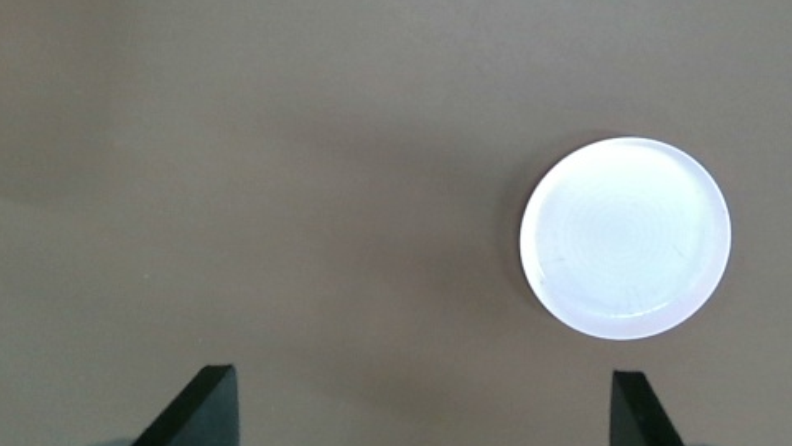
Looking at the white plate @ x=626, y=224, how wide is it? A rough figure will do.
19 cm
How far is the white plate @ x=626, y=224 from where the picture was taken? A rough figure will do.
57 cm
